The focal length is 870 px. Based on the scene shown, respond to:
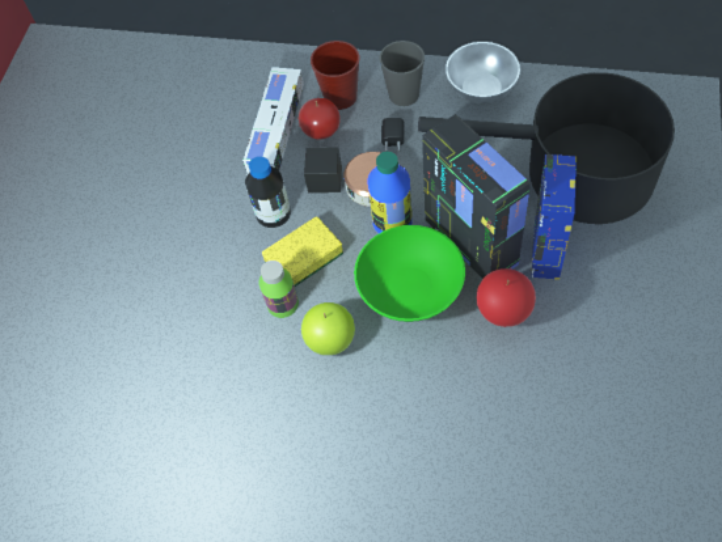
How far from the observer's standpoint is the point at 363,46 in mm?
2734

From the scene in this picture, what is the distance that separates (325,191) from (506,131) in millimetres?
296

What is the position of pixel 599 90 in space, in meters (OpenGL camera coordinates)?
(0.364, 0.275, -1.312)

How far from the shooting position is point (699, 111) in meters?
1.375

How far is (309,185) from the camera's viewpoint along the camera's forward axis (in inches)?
52.59

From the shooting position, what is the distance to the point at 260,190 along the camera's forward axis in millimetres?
1251

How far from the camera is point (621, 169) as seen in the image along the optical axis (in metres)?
1.325

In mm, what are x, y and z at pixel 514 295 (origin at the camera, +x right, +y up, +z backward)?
(204, -32, -1152)

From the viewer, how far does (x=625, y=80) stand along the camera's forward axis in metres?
1.278

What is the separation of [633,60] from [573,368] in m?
1.731

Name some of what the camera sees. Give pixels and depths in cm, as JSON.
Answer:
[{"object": "cup", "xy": [402, 60], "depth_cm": 141.3}, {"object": "bowl", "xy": [409, 272], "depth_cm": 126.2}, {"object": "bottle", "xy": [389, 193], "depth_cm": 120.8}]

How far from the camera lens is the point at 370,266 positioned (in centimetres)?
125.2

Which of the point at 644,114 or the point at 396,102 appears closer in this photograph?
the point at 644,114

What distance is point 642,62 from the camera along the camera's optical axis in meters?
2.612

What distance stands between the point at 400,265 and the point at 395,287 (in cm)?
3.8

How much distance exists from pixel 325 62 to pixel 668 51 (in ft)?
5.273
